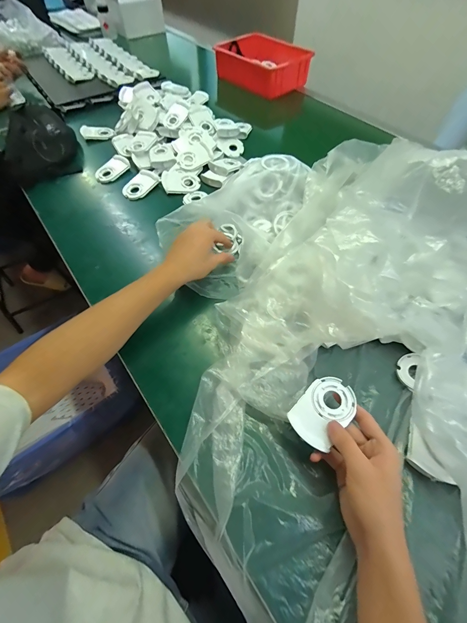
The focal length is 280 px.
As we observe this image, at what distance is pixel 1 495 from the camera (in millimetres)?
852

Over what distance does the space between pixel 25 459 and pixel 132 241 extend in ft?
2.670

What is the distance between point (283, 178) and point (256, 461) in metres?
0.475

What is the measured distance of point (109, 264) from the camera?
0.520 meters

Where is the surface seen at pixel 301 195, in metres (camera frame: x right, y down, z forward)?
(0.123, -0.211, 0.504)

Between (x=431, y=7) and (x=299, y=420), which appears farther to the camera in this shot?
(x=431, y=7)

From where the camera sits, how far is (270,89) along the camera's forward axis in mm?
953

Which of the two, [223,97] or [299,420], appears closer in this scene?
[299,420]

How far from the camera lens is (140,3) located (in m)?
1.261

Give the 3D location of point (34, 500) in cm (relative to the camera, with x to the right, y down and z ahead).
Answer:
(-70.5, 67.0, 98.5)

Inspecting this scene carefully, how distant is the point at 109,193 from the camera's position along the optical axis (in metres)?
0.641

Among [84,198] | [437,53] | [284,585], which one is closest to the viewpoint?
[284,585]

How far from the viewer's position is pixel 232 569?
271mm

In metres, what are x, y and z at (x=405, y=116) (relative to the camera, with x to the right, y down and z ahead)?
(0.798, -0.906, 1.292)

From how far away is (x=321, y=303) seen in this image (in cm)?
35.3

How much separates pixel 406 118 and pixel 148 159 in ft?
4.249

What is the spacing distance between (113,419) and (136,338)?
0.700 m

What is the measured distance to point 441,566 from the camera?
11.29 inches

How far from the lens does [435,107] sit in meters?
1.232

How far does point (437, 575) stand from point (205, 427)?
0.281 metres

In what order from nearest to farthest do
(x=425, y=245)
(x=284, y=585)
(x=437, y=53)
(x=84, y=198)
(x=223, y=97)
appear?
(x=284, y=585)
(x=425, y=245)
(x=84, y=198)
(x=223, y=97)
(x=437, y=53)

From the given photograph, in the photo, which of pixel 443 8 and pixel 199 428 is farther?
pixel 443 8

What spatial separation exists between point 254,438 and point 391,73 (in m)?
1.672
